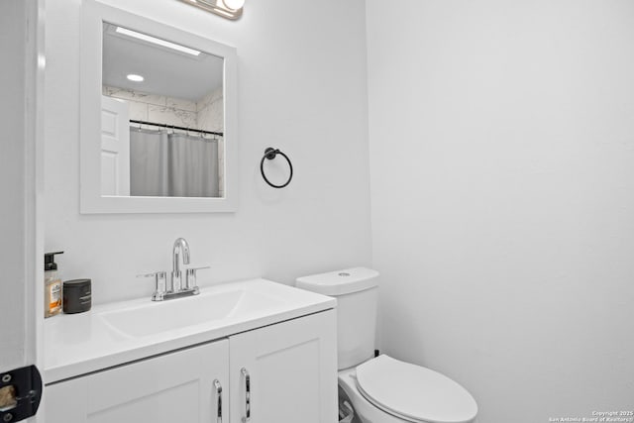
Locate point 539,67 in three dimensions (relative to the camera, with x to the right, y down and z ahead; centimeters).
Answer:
(89, -58, 128)

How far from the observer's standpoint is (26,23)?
0.37 meters

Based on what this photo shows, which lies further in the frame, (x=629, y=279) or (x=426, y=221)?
(x=426, y=221)

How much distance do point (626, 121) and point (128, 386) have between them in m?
1.68

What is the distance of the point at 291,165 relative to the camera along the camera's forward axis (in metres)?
1.54

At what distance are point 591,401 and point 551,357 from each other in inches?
6.7

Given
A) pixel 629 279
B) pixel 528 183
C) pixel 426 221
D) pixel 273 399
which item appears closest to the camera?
pixel 273 399

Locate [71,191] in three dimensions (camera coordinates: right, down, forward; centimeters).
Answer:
(-78, -6, 102)

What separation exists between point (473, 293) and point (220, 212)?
1198 millimetres

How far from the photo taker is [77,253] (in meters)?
1.02

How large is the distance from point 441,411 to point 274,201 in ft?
3.43

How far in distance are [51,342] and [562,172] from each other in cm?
171

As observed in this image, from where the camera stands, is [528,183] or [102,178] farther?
[528,183]

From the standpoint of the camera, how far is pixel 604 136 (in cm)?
114

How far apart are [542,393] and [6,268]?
168 centimetres

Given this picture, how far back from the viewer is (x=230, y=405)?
84 cm

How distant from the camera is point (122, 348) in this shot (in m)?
0.71

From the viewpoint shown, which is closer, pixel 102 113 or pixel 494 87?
pixel 102 113

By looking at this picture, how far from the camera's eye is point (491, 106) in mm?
1424

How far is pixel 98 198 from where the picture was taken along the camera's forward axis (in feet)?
3.45

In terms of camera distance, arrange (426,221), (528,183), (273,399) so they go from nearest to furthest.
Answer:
(273,399) < (528,183) < (426,221)

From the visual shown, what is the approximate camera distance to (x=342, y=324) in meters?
1.42

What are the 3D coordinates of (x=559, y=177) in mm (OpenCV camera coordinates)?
(940, -131, 1239)
